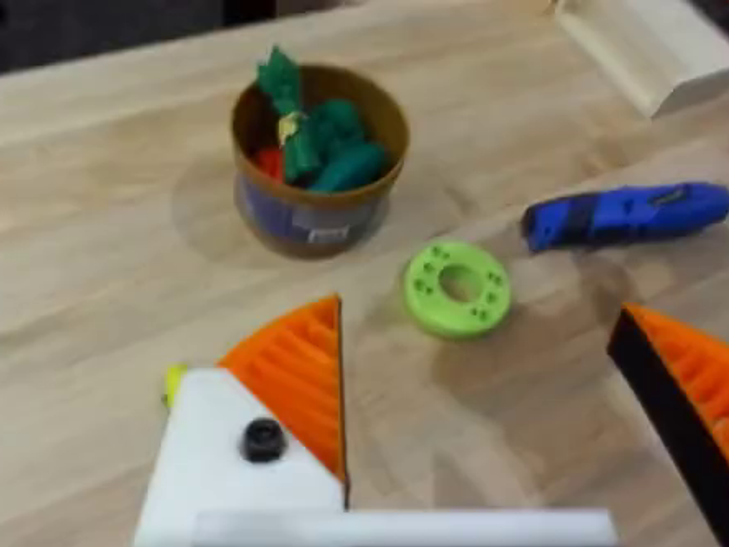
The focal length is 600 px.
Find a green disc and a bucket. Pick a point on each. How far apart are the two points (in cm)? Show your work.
Green disc: at (455, 280), depth ≈ 52.5 cm
Bucket: at (309, 222), depth ≈ 48.1 cm
Difference across the image ≈ 13.4 cm
Depth difference = 52.5 - 48.1 = 4.4 cm
Straight-line distance = √(difference across the image² + depth difference²) = √(13.4² + 4.4²) = 14.1 cm
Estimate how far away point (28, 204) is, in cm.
52.9
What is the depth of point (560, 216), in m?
0.54
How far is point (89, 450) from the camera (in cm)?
42.2
